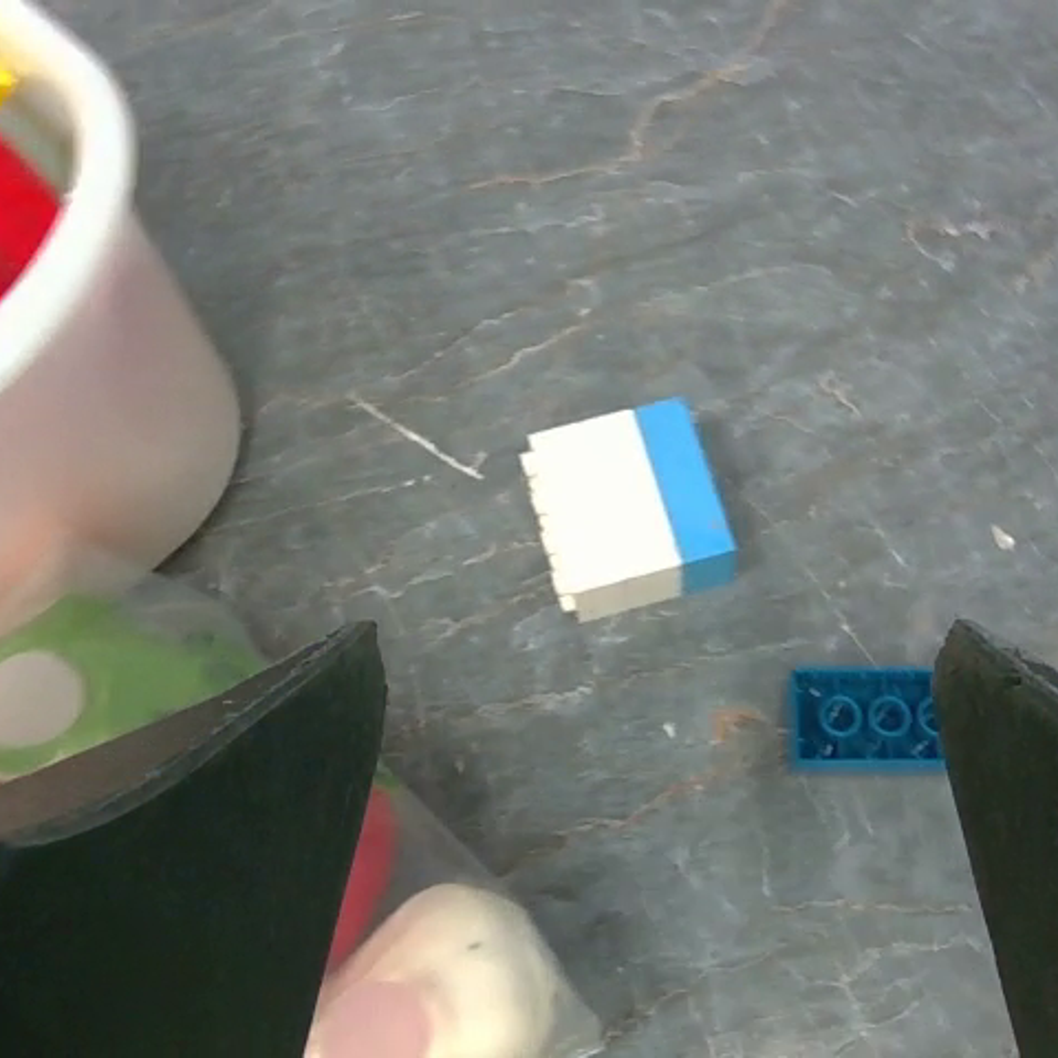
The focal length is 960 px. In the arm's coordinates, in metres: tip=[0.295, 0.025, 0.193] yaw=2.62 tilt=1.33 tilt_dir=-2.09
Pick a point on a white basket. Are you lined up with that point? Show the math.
White basket: pixel (51, 441)
Spot straight below the gripper: (671, 822)
Gap right in the image: about -0.170 m
Gap up in the image: about 0.085 m
Image right, in the arm's axes = (cos(yaw), sin(yaw)) = (cos(2.62), sin(2.62)) = (-0.867, 0.498)
Image up, in the arm's axes = (-sin(yaw), cos(yaw)) = (-0.498, -0.867)
Move = gap right * image right + gap up * image up = -0.170 * (-0.867, 0.498) + 0.085 * (-0.498, -0.867) = (0.105, -0.158) m
Target = tip + move = (0.295, 0.025) + (0.105, -0.158) = (0.400, -0.133) m
Length of the move = sqrt(0.105^2 + (-0.158)^2) = 0.190 m
Lined up (within 0.02 m)? 0.190 >= 0.02, so no
